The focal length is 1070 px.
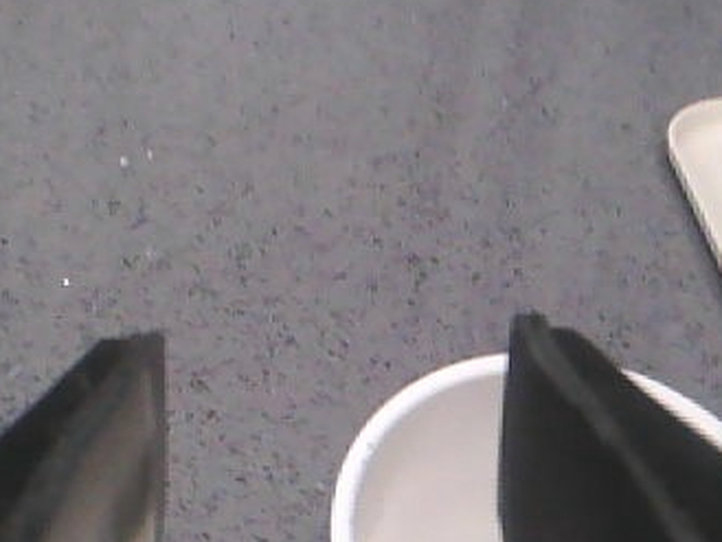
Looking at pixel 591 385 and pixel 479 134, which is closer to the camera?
pixel 591 385

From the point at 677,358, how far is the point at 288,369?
5.19 inches

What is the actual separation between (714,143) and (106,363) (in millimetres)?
403

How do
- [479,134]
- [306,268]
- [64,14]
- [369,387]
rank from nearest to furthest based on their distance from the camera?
[369,387], [306,268], [479,134], [64,14]

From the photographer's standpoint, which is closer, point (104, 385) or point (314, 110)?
point (104, 385)

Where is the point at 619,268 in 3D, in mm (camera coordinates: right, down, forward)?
(97, -1, 408)

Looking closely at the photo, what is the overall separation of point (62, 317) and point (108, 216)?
55 millimetres

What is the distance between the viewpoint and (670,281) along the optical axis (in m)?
0.403

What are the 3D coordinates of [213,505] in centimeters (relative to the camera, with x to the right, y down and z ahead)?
(-4.4, 6.9, 33.0)

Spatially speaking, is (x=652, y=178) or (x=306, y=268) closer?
(x=306, y=268)

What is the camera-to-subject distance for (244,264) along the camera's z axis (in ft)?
1.331

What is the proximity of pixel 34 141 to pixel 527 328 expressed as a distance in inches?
15.04

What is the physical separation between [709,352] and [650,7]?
0.246 metres

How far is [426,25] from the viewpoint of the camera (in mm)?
539

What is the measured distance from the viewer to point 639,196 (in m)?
0.440

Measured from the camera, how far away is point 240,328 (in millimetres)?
381

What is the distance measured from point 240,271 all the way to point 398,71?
15.5cm

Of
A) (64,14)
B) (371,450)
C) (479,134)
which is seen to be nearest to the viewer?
(371,450)

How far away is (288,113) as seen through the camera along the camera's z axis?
47.9 cm

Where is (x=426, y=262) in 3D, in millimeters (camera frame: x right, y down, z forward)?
(25, -3, 409)

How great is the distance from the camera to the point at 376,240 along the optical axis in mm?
418

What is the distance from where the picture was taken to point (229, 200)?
0.432m

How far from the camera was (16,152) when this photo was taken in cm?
45.3
